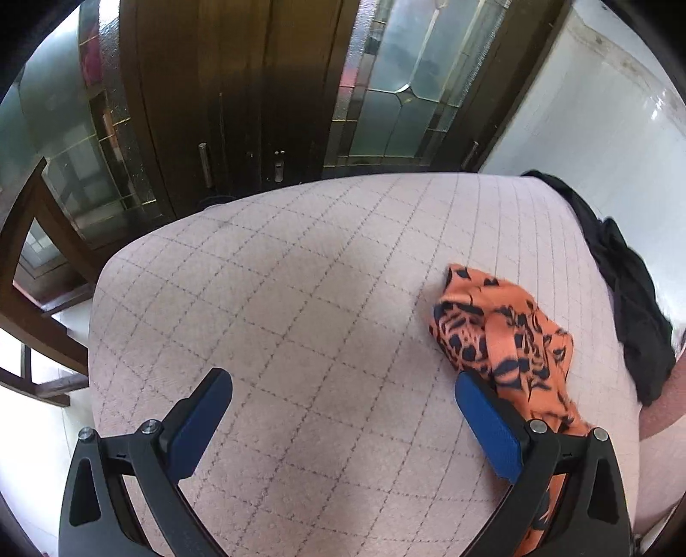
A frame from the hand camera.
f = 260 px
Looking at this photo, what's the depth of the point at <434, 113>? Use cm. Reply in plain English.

Seen from the camera, the point at <434, 113> lies at a depth of 57.6 centimeters.

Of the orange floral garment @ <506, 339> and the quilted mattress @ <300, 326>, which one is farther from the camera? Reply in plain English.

In this photo, of the quilted mattress @ <300, 326> and the orange floral garment @ <506, 339>, the more distant one is the quilted mattress.

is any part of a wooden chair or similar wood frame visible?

Yes, at the left edge.

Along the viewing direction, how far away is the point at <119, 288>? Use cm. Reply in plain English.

The estimated depth of the point at <119, 288> from the camera is 15.8 centimeters.

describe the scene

A gripper with two blue-padded fingers is over a pale pink quilted surface, with a crumpled orange and black patterned cloth by the right finger. A black cloth lies along the right edge of the surface. Behind it are dark wood panels with leaded-style glass and a white wall, and part of a wooden frame shows on the left.

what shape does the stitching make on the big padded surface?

The stitched lines cross to form a diamond grid.

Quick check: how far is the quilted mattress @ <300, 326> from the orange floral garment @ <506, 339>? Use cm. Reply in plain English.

Going straight from the quilted mattress @ <300, 326> to the orange floral garment @ <506, 339> covers 12.6 centimeters.

